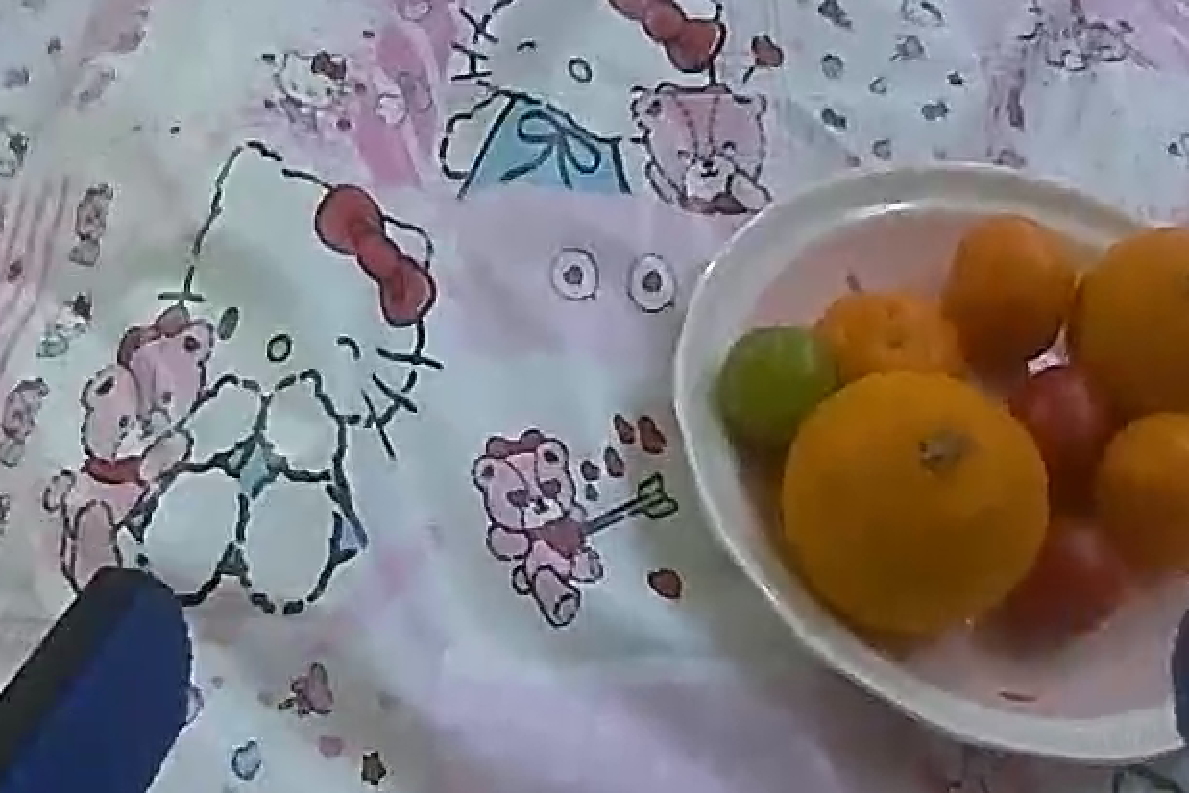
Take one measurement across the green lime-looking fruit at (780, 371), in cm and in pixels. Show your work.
True span ≈ 3.4 cm
Opposite edges: (730, 433), (814, 331)
Span in the image = sqrt((814 - 730)^2 + (433 - 331)^2) = 132 px
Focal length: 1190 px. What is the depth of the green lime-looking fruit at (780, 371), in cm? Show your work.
Depth = focal length * true span / span in the image = 1190 * 3.4 / 132 = 30.7 cm
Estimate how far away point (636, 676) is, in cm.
25.6
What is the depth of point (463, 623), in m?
0.255
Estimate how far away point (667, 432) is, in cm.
30.3
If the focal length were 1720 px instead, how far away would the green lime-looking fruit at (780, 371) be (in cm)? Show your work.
Depth = focal length * true span / span in the image = 1720 * 3.4 / 132 = 44.3 cm
